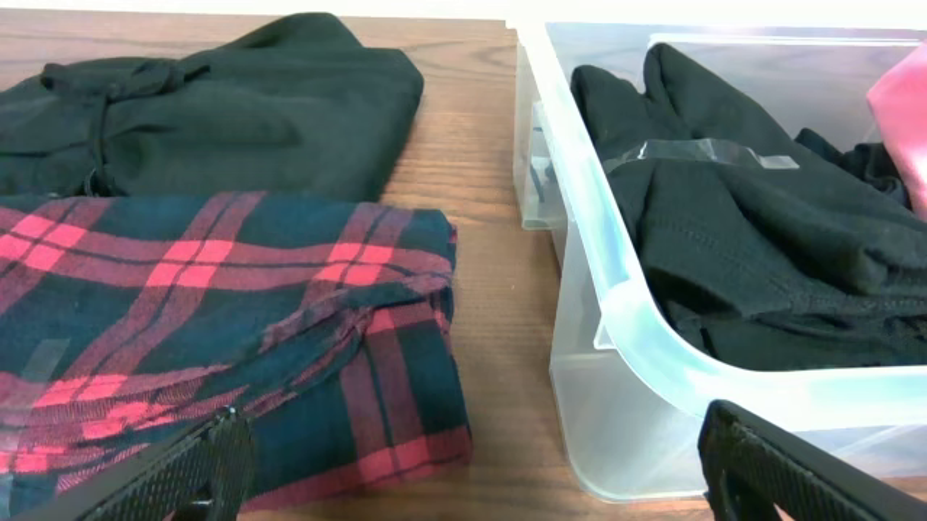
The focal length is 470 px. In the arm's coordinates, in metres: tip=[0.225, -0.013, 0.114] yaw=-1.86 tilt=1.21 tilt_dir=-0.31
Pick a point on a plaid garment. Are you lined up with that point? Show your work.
Plaid garment: pixel (219, 319)
Going straight down, the gripper lands: below the picture
Gap right in the picture ~ -0.103 m
Gap up in the picture ~ 0.080 m
Picture right, in the arm's axes = (cos(yaw), sin(yaw)) = (cos(-1.86), sin(-1.86)) = (-0.285, -0.958)
Picture up, in the arm's axes = (-sin(yaw), cos(yaw)) = (0.958, -0.285)
Move = gap right * picture right + gap up * picture up = -0.103 * (-0.285, -0.958) + 0.080 * (0.958, -0.285) = (0.106, 0.076) m
Goal = tip + move = (0.225, -0.013) + (0.106, 0.076) = (0.331, 0.063) m
Length of the move = sqrt(0.106**2 + 0.076**2) = 0.130 m
Lined up (within 0.02 m)? 0.130 >= 0.02, so no
